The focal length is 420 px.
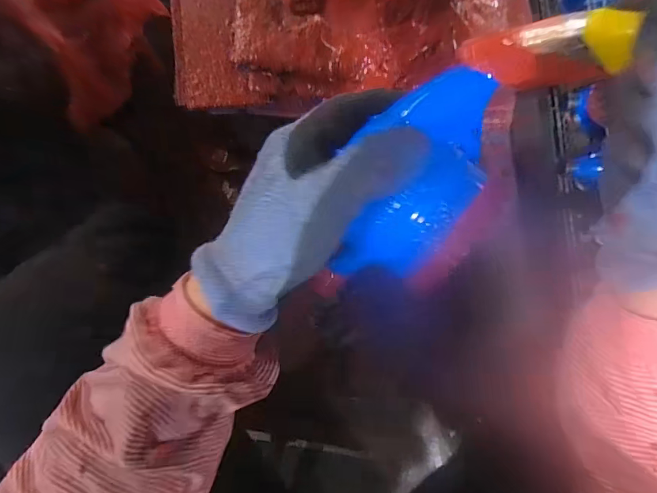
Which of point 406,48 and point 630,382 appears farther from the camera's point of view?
point 406,48

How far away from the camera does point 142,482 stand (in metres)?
0.218

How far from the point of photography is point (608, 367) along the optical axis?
22.0cm

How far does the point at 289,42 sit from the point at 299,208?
0.268 metres

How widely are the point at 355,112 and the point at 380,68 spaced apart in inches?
7.49

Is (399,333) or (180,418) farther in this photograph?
(399,333)

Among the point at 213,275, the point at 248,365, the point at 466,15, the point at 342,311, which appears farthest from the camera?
the point at 342,311

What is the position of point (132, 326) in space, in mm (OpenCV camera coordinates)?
(-97, 39, 207)

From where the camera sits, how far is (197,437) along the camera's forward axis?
22.6cm

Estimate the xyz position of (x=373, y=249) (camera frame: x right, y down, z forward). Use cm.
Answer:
(2.3, 0.1, 21.9)

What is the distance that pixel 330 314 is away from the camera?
708 mm

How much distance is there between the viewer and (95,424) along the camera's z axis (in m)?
0.217

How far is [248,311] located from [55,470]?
128 mm

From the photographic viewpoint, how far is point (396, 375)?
0.730 meters

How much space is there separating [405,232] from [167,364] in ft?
0.433

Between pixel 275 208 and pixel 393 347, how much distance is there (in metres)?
0.577

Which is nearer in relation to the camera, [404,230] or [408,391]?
[404,230]

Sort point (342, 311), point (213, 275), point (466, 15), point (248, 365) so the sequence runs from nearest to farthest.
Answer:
point (213, 275)
point (248, 365)
point (466, 15)
point (342, 311)

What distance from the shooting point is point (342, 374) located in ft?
2.370

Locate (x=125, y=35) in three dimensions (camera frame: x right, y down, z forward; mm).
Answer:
(-258, -269, 506)

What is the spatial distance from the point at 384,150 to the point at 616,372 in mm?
162

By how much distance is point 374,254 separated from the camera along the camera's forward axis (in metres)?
0.223

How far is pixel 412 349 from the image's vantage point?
2.379 ft
